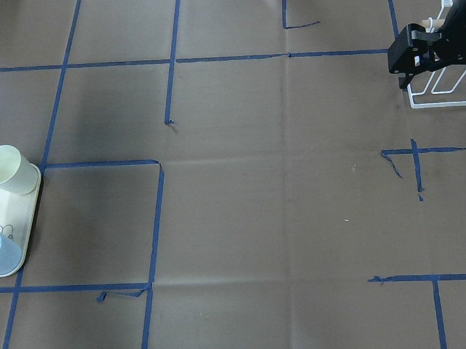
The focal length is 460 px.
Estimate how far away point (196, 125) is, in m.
0.93
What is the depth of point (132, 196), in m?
0.87
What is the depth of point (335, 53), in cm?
98.1
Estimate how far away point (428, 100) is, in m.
0.92
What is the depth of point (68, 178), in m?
0.90
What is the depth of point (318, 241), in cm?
81.2
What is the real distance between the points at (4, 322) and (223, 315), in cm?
37.8
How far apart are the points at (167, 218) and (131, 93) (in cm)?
29.6
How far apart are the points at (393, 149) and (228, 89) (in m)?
0.36
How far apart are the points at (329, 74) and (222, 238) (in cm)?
40.5
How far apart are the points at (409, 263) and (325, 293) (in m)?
0.15
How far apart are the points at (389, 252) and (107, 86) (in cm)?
67.2
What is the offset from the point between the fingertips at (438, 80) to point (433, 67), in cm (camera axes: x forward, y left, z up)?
-6.7, 3.0, 0.2
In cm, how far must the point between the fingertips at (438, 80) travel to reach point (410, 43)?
12.0
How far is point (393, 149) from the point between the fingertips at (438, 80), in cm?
32.9
